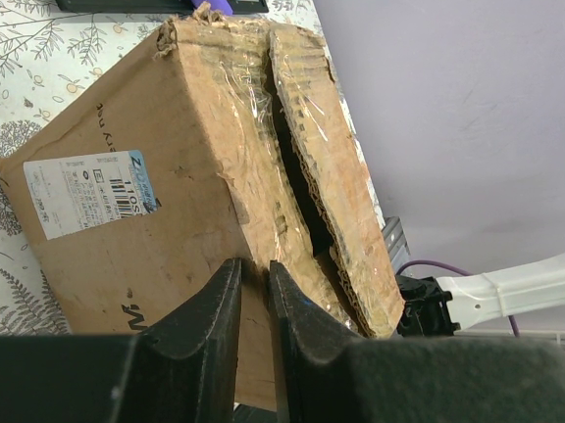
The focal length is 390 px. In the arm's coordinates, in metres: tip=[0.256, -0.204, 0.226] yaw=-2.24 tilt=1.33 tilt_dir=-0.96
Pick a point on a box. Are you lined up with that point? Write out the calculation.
Box: pixel (225, 105)
Where the gripper would land if lowered vertically: (146, 286)
Offset right in the picture ≈ -0.029 m (measured in the arm's xy plane; from this camera angle, the point appears right of the landing spot)
Offset up in the picture ≈ 0.054 m
Picture right, in the arm's axes = (cos(yaw), sin(yaw)) = (cos(-2.24), sin(-2.24)) = (-0.620, -0.784)
Picture up, in the arm's axes = (-sin(yaw), cos(yaw)) = (0.784, -0.620)
Move = offset right × picture right + offset up × picture up = -0.029 × (-0.620, -0.784) + 0.054 × (0.784, -0.620) = (0.060, -0.011) m
Target = tip + move = (0.256, -0.204) + (0.060, -0.011) = (0.316, -0.215) m
Length of the move = √(0.060² + (-0.011)²) = 0.061 m
Lined up (within 0.02 m)? 0.061 ≥ 0.02, so no
